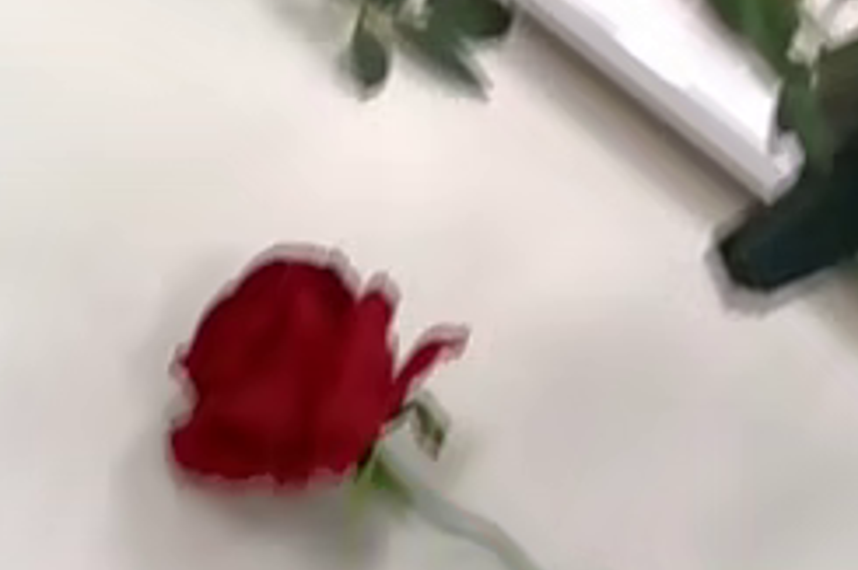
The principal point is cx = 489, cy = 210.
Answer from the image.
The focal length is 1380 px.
Roughly where is the red rose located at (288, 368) relative to the camera, in centimetres? Use x right, y down, z forward for the axes and give x, y, z.

(-6.0, 4.8, 41.4)

